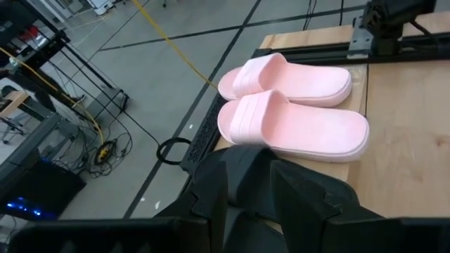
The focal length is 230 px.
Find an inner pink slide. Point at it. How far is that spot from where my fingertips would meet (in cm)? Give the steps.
Where the fingertips would meet: at (247, 168), depth ≈ 11.0 cm
Inner pink slide: at (314, 86), depth ≈ 38.2 cm
Forward = object depth − fingertip depth = 38.2 − 11.0 = 27.2 cm
Right of the fingertips ≈ 13.8 cm
Down from the fingertips ≈ -9.0 cm
Total distance = √(forward² + right² + down²) = √(27.2² + 13.8² + (-9.0)²) = 31.8 cm
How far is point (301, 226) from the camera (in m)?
0.070
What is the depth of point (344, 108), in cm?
36.2
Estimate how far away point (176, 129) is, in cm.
207.9
